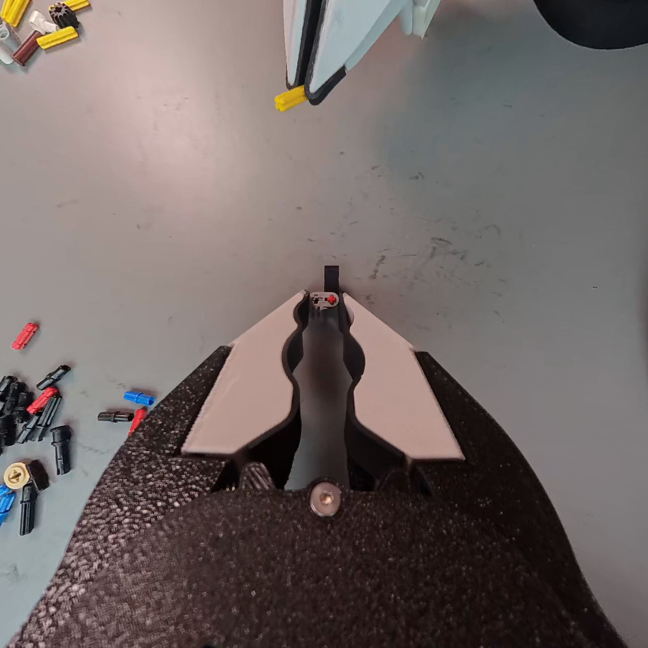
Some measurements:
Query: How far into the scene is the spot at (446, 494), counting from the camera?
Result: 56 millimeters
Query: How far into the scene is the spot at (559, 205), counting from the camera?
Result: 164 millimeters
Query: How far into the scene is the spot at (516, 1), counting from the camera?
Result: 180 millimeters
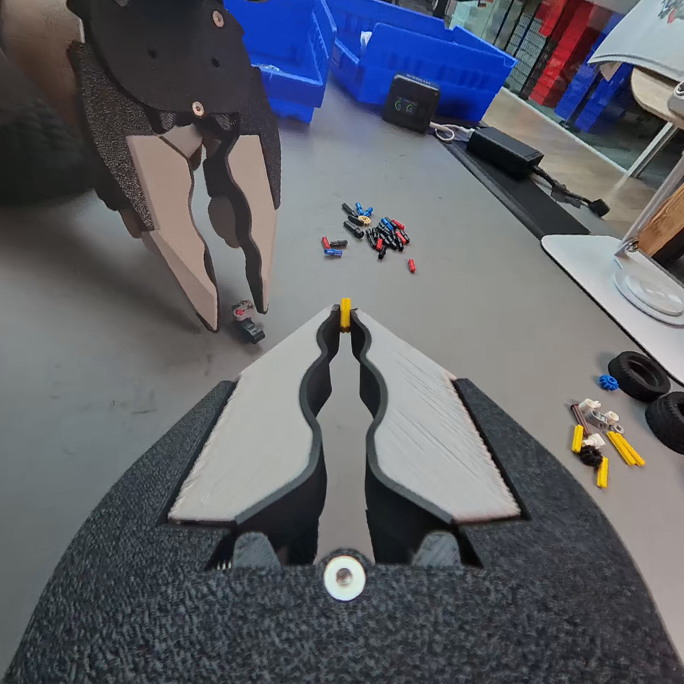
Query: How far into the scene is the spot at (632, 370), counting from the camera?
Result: 307 millimeters
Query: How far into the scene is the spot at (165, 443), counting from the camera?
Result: 78 millimeters
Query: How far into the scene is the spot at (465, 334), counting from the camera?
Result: 287 millimeters
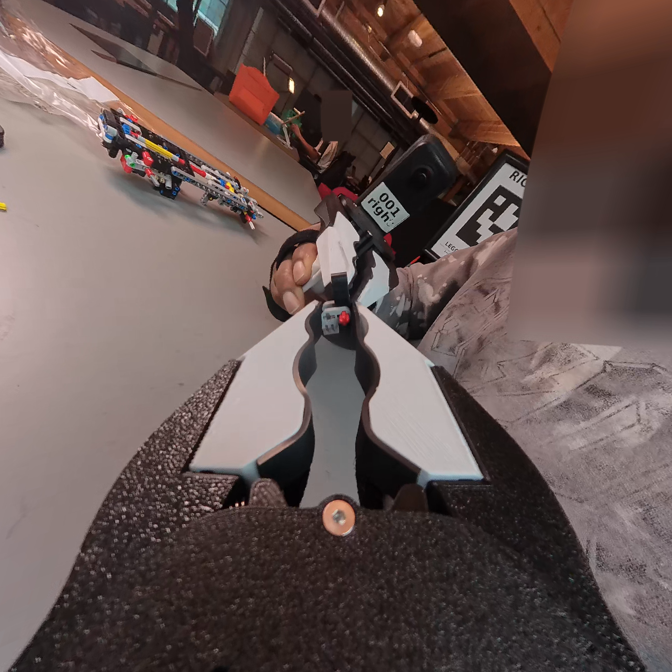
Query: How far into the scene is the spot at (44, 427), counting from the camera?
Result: 140 millimeters
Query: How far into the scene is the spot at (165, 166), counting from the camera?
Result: 358 millimeters
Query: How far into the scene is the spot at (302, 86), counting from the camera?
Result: 4936 millimeters
